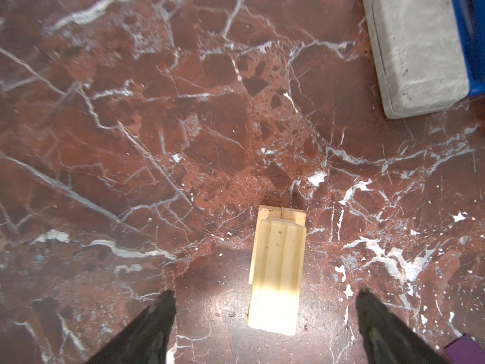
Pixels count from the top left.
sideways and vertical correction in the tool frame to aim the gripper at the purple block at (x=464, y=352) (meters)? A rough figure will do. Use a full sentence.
To center the purple block at (x=464, y=352) on the tool axis, the gripper moves 0.21 m to the right and 0.15 m down.
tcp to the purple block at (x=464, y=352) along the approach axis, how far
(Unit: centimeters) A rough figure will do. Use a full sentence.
In the pointing direction, the distance still to close between the jaws and the purple block at (x=464, y=352) is 5 cm.
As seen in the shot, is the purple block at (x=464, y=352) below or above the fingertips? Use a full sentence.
In the shot, the purple block at (x=464, y=352) is below the fingertips.
